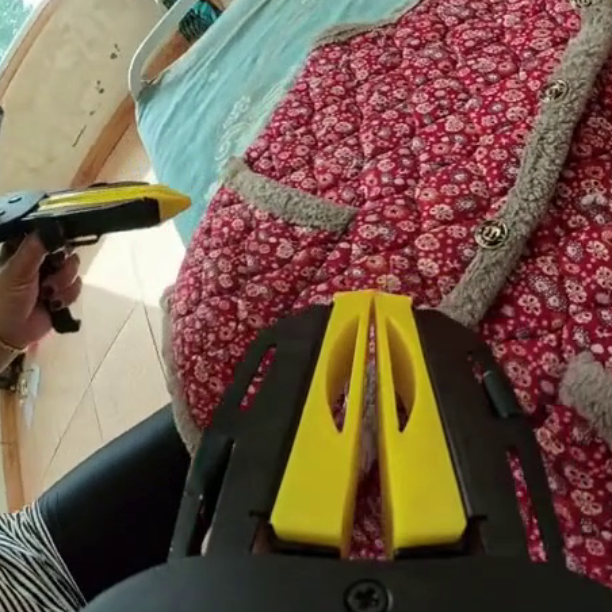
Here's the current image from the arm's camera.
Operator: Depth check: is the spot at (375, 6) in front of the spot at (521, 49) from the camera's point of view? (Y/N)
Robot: N.
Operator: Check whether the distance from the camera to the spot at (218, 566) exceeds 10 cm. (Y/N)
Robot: N.
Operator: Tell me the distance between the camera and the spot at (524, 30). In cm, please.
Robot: 20.6
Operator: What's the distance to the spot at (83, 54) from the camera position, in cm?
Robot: 199.1
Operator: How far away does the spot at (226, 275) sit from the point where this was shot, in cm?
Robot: 27.5
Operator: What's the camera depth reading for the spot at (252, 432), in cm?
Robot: 7.7
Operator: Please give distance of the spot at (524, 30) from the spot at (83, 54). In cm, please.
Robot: 283.6
